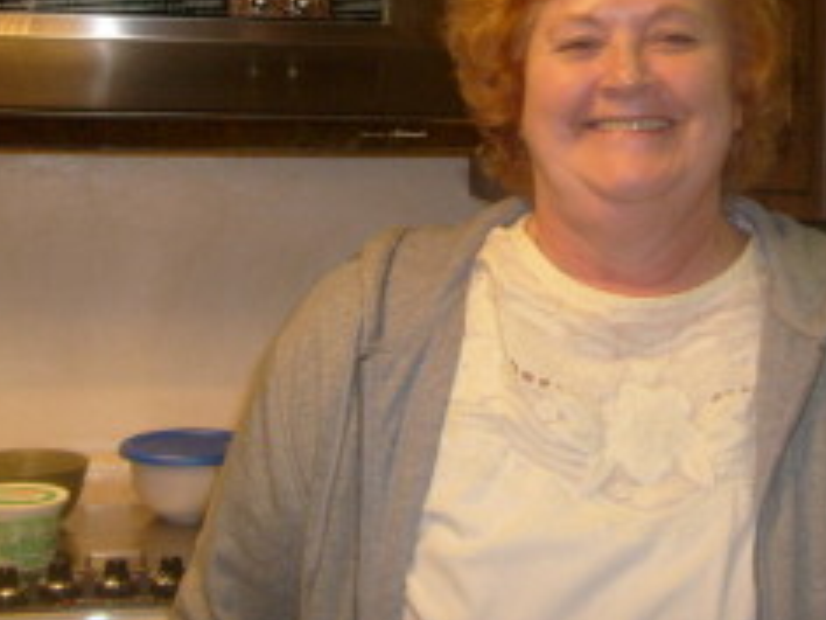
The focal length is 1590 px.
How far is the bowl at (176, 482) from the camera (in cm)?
218.0
